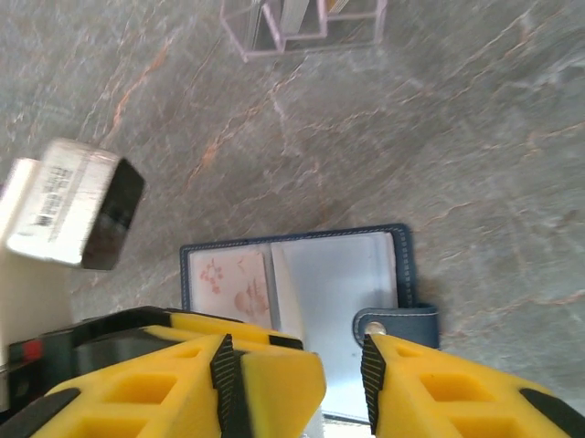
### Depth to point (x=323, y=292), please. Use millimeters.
207

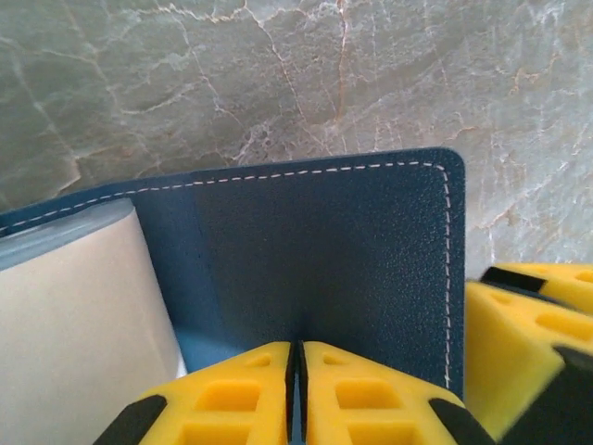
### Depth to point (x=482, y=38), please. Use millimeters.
150

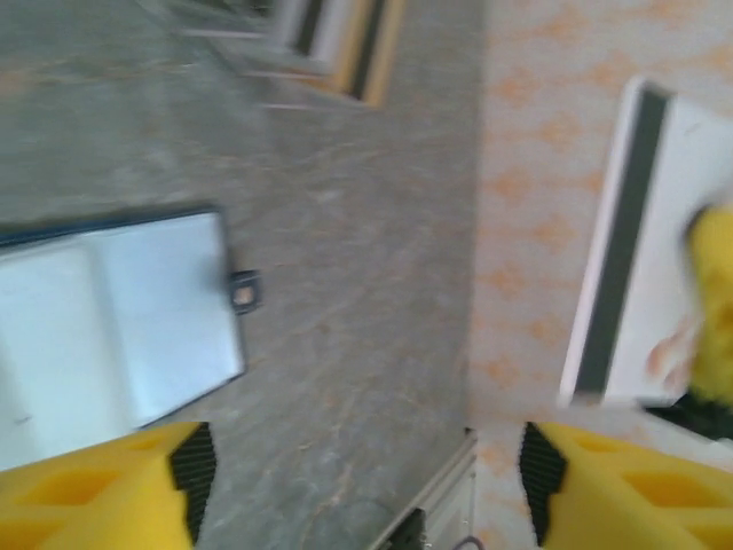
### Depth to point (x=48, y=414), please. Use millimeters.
179

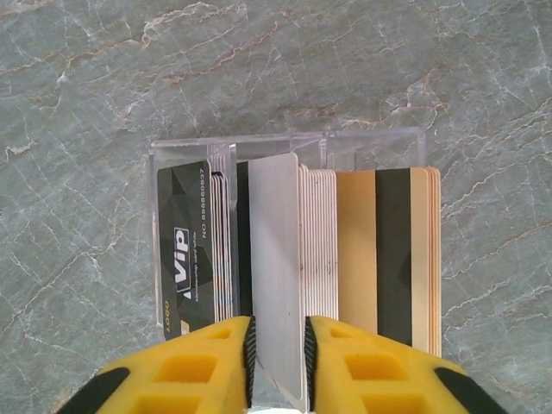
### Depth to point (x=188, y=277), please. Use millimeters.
144

